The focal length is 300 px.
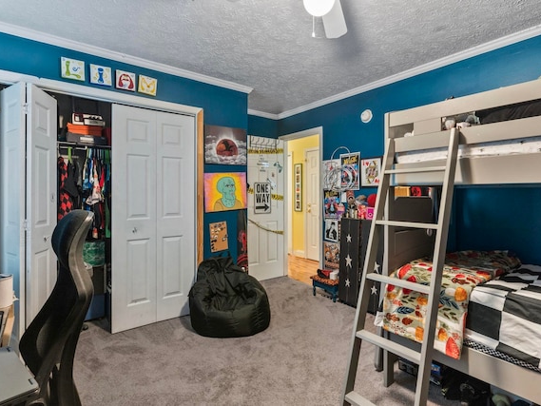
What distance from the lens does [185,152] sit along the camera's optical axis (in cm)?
309

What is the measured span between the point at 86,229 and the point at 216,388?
55.6 inches

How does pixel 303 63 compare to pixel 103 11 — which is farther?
pixel 303 63

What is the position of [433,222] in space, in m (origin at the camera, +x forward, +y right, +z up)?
(2.51, 1.37, -0.16)

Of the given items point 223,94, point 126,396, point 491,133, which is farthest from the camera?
point 223,94

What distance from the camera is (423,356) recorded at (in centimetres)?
141

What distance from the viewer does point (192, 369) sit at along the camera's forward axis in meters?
2.12

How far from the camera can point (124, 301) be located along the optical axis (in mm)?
2744

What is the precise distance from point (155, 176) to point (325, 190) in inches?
89.1

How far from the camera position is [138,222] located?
280cm

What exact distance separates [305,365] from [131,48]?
2.97m

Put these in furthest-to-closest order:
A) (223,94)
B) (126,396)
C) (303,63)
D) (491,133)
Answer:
(223,94) > (303,63) > (126,396) > (491,133)

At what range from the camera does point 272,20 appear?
2168 millimetres

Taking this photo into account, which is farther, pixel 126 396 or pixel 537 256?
pixel 537 256

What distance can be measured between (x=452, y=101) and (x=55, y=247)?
203 cm

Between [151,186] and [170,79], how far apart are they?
3.71 feet

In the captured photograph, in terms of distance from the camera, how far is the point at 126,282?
2754 mm

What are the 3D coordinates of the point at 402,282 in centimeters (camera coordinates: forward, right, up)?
(159, 71, -43)

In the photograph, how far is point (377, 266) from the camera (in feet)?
9.93

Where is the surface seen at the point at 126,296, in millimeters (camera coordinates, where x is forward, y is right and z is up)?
(2760, -1330, -863)

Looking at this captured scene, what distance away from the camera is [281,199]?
4574mm

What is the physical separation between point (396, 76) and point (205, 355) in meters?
3.30

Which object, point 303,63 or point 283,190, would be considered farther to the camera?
point 283,190
